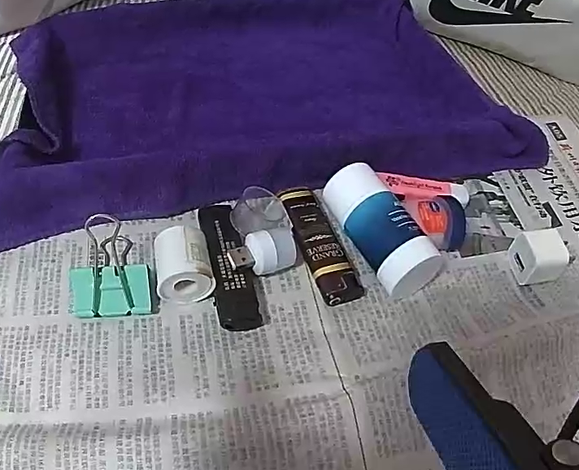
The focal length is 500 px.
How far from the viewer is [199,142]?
330 millimetres

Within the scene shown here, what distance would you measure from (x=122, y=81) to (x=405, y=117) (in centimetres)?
22.4

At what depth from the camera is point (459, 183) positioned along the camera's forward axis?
33.9 centimetres

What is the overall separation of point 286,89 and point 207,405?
0.252 meters

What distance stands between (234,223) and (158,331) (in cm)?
7.7

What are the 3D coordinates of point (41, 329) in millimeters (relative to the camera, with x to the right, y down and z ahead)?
(-128, 52, 235)

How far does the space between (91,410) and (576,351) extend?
0.265 m

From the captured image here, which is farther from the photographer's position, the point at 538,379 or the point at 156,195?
the point at 156,195

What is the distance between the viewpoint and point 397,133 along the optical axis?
1.005 ft

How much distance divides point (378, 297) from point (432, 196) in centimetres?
8.2

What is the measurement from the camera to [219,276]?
0.258 m

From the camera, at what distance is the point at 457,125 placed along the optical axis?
1.044 ft

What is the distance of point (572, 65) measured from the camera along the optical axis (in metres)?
0.442

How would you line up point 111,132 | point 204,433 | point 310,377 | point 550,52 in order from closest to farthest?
point 204,433 < point 310,377 < point 111,132 < point 550,52

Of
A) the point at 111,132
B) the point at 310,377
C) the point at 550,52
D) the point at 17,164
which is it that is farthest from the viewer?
the point at 550,52

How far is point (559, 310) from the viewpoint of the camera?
273 millimetres

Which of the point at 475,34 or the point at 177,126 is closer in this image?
the point at 177,126

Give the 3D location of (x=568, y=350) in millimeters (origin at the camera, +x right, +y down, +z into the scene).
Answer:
(165, 68, 255)

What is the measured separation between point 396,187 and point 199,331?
152 millimetres

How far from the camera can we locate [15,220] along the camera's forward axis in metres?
0.255

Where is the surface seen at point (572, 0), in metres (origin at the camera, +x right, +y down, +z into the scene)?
(0.287, -0.216, 0.392)

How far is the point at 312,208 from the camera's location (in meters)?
0.296

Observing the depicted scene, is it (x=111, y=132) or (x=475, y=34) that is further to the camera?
(x=475, y=34)
